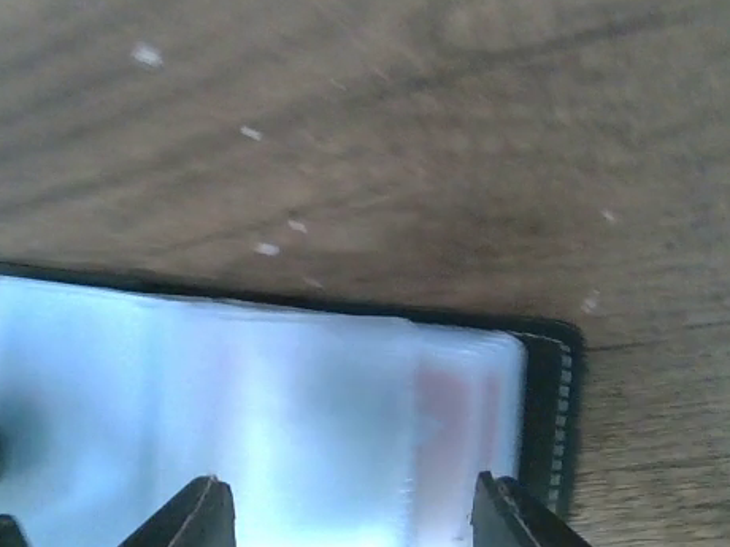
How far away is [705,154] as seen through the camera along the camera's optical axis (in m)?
0.117

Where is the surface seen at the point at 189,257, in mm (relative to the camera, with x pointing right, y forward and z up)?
(-43, 149, 4)

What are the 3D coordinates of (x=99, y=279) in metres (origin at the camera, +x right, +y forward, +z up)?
(-0.068, 0.157, -0.002)

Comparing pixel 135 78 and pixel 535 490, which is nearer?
pixel 535 490

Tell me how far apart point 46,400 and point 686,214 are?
0.509 ft

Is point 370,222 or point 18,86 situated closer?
point 370,222

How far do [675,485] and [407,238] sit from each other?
0.234 ft

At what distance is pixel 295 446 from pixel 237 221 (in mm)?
54

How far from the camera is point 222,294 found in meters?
0.146

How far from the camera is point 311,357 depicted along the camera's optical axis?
5.35 inches

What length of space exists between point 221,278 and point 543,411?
0.078 metres

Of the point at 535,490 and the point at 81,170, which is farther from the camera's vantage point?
the point at 81,170

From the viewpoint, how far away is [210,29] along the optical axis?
0.482 feet

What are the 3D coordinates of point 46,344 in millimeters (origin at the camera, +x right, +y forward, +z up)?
(-84, 159, -19)

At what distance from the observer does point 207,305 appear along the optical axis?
0.477 feet

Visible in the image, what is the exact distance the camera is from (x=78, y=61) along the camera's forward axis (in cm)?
15.8

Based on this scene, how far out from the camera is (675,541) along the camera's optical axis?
118 mm

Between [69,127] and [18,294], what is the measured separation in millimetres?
47

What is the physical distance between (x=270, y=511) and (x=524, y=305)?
0.073m

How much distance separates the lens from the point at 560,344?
0.124 meters

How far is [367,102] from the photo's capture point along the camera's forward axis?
0.136 m
